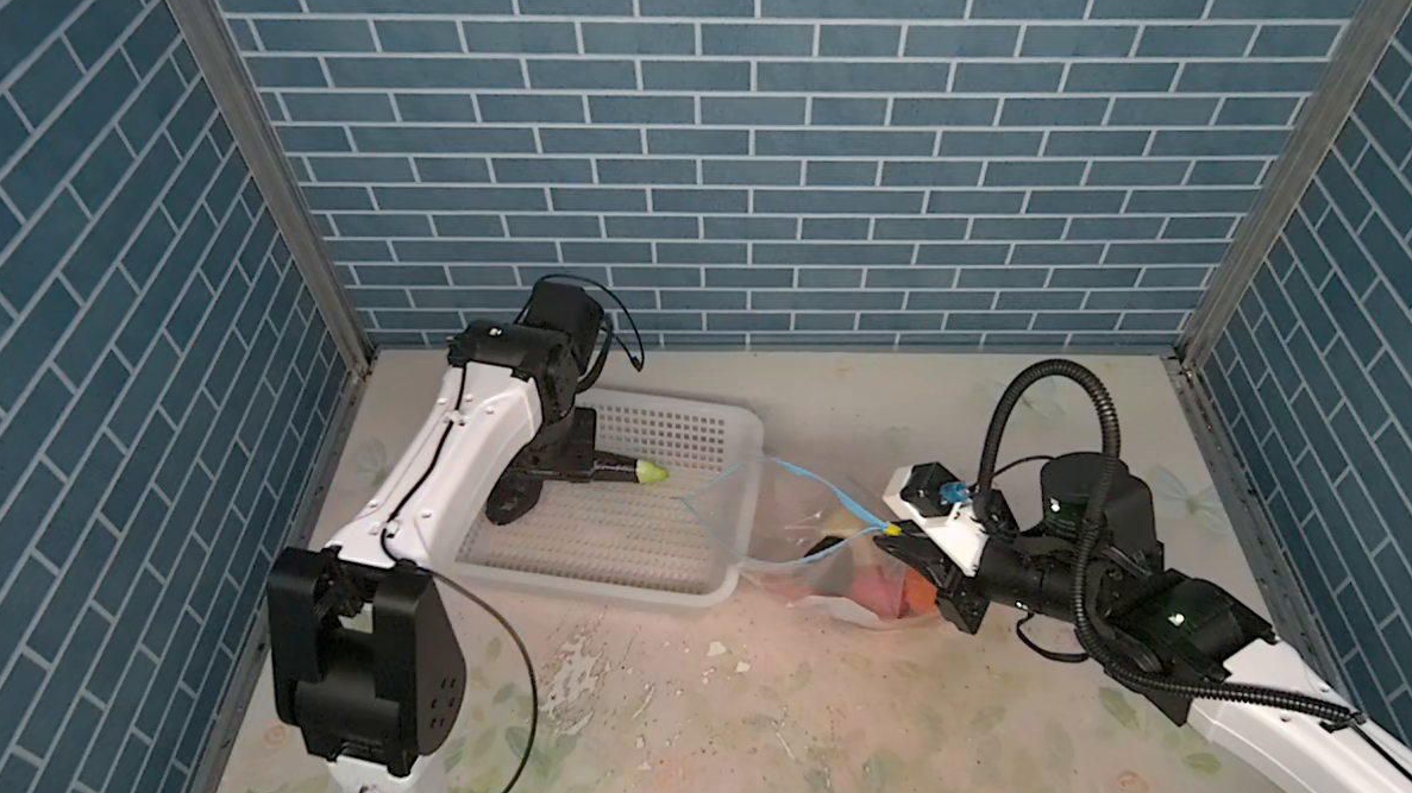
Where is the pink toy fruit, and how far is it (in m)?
(884, 587), 0.793 m
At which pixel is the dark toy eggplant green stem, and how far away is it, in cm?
(603, 466), 106.0 cm
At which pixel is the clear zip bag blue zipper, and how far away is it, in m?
(792, 536), 0.985 m
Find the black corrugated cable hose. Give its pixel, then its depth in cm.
(1287, 700), 50.4 cm
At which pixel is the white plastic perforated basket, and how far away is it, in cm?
(654, 543), 54.5 cm
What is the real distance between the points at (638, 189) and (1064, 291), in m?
0.587
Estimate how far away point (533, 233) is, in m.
1.110
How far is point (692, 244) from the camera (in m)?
1.125
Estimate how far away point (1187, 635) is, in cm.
54.3
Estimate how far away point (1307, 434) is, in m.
1.038
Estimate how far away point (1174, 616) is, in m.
0.554
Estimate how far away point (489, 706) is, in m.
0.909
